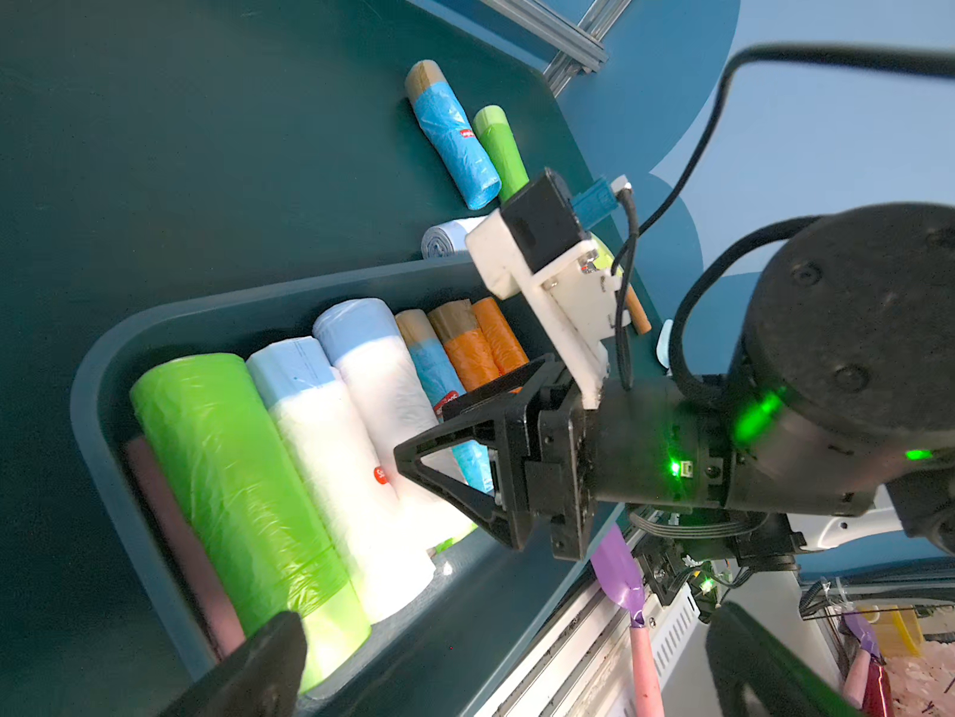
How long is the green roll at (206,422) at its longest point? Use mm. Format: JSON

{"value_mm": 142}

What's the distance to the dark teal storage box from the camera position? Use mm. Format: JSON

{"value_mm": 262}

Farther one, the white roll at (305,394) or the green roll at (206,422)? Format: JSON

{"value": "white roll"}

